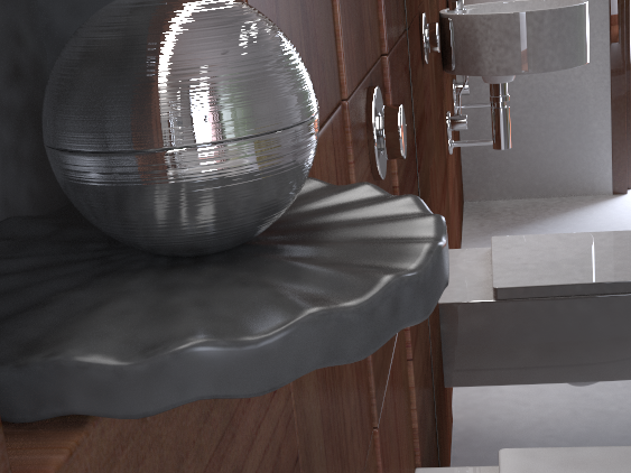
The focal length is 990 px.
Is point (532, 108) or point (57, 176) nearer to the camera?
point (57, 176)

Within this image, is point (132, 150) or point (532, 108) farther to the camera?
point (532, 108)

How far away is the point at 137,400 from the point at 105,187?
0.08 meters

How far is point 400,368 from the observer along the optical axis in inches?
46.7

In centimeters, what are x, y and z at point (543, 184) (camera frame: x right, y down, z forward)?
(34, -8, 147)

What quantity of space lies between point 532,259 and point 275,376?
49.2 inches

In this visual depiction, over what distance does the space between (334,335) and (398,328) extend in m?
0.03

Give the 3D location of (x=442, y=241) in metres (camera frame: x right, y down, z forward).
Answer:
(0.05, 0.00, 0.38)

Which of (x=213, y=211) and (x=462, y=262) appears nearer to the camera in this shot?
(x=213, y=211)

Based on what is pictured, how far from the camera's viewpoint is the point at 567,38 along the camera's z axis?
140 centimetres

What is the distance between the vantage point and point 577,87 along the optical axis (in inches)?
56.0

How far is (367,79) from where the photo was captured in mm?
1005

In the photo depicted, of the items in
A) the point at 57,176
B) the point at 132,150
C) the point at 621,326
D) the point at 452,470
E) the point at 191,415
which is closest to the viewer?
the point at 132,150

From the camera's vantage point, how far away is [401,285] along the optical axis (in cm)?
34

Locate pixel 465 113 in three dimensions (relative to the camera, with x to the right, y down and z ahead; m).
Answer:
(0.22, -0.18, 1.46)

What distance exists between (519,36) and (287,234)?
1097 millimetres

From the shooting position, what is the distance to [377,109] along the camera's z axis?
100 cm

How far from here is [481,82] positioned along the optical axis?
1442 mm

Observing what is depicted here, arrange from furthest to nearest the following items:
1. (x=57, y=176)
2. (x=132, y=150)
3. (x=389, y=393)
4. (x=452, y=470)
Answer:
(x=452, y=470) > (x=389, y=393) > (x=57, y=176) > (x=132, y=150)

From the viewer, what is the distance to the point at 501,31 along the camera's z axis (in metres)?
1.42

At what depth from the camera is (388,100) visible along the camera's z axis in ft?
3.86

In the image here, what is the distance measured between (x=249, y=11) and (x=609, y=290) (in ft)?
4.09

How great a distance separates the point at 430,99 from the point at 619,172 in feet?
0.99
